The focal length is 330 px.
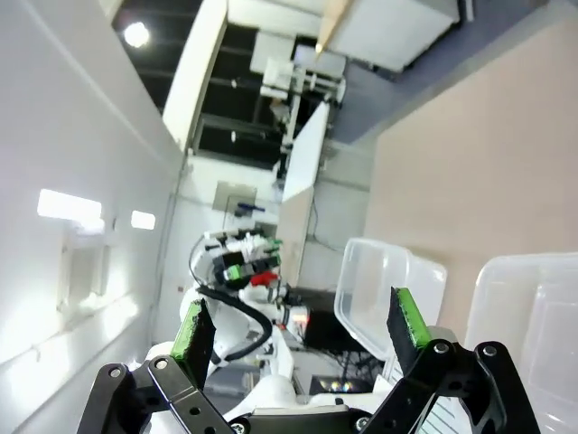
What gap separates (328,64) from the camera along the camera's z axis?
3.90 m

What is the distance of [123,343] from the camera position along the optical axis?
134.34 inches

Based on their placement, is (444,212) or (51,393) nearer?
(444,212)

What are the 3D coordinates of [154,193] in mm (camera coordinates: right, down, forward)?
(-1642, -359, 3772)

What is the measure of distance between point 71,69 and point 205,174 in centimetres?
271.6

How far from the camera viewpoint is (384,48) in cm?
229.6

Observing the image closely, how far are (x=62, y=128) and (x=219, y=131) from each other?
264.5 cm

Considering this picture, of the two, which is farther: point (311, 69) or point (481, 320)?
point (311, 69)

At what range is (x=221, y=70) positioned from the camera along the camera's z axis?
4234 mm

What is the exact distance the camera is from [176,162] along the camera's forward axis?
4.17 metres

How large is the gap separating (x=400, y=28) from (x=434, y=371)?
8.228 ft

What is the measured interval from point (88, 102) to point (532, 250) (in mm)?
2730

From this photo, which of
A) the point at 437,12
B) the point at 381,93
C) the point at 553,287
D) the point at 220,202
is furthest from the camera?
the point at 220,202

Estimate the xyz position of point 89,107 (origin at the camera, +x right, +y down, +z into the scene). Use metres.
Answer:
(-1.556, -0.905, 2.120)

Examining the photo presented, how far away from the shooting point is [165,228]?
14.074 ft

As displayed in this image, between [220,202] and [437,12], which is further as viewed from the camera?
[220,202]

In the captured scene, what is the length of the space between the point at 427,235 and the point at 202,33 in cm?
447.7

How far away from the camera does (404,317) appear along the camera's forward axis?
0.381 ft

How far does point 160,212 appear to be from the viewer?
160.98 inches

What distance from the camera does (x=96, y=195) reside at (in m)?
2.53

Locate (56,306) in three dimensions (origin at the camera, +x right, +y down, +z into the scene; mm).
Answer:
(-1865, 660, 2104)

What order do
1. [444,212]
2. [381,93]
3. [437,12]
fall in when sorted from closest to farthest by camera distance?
[444,212] → [437,12] → [381,93]

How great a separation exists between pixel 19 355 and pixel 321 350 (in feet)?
7.00
